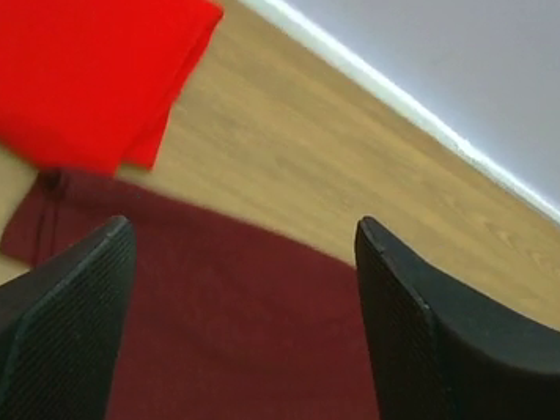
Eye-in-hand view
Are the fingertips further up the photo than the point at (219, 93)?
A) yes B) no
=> B)
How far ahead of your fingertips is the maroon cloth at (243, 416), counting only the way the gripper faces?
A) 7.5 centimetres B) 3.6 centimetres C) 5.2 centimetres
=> C)
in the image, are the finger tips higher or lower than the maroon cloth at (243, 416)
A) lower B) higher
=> B)
